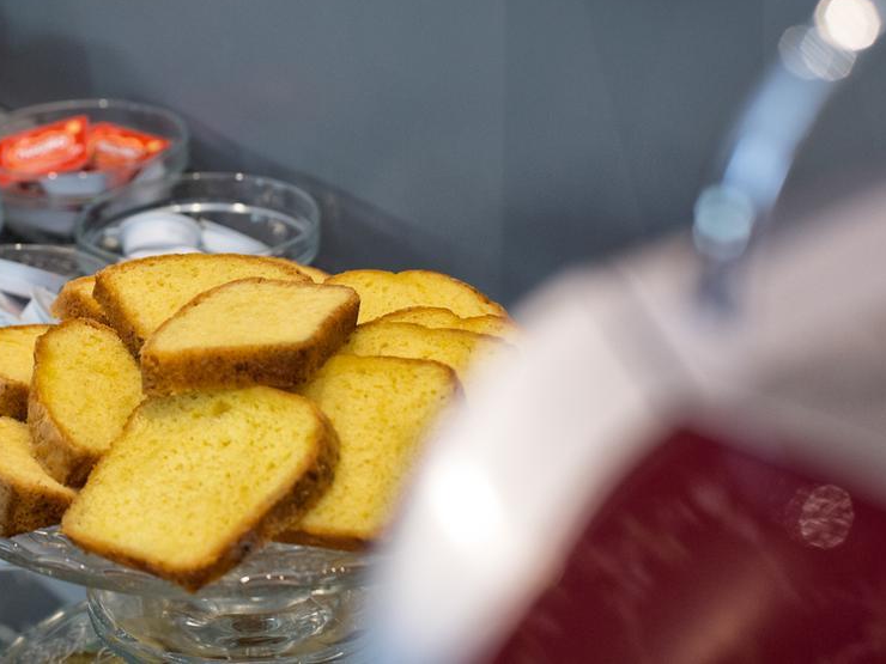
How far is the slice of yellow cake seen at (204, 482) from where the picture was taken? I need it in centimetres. Somewhere near 101.8 cm.
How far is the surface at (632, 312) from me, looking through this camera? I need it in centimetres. 74.9 cm or so.
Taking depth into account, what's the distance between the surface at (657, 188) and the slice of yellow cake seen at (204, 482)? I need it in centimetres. My estimate is 35.1 cm.
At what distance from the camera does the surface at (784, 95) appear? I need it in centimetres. Close to 77.6 cm.
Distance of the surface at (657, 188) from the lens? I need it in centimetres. About 125.3 cm from the camera.
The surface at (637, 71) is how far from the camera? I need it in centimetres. Approximately 124.9 cm.
